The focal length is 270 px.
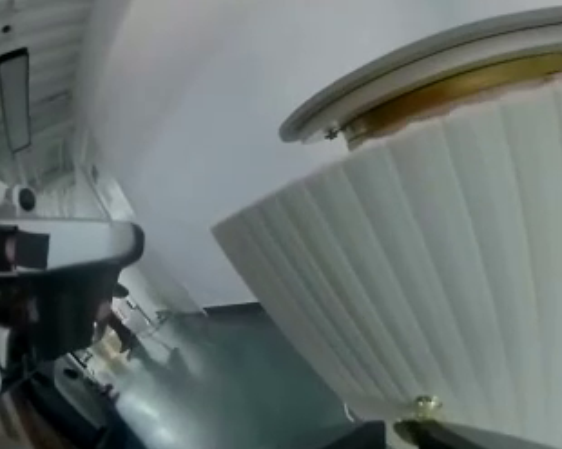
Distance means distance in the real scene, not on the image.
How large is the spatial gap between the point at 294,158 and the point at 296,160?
0.011 m

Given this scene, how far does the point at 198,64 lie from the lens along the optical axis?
1283 mm

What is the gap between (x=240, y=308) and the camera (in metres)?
2.169

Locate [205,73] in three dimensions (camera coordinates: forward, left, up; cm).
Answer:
(127.7, 36.8, 67.1)

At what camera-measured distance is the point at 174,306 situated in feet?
11.164

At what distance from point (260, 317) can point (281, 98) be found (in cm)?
141.2

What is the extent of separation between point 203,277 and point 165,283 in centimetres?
103.5

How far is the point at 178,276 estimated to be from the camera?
2.696 metres

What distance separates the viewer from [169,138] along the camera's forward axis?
5.573 ft

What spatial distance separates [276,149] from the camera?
3.875 ft

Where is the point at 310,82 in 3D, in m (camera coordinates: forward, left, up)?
(0.945, -0.074, 0.489)

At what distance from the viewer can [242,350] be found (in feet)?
5.622

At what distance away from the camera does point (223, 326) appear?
2201 mm

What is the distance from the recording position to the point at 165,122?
1654 mm

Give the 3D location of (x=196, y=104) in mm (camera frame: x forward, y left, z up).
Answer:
(1404, 427, 577)
